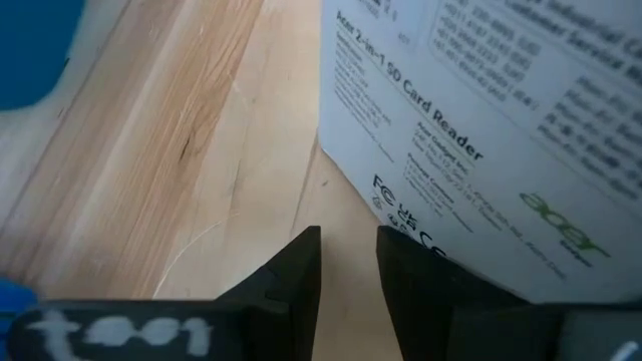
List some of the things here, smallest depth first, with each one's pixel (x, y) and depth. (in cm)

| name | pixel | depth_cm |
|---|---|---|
| white cardboard box | [505, 137] | 5.2 |
| blue plastic object | [36, 36] | 15.7 |

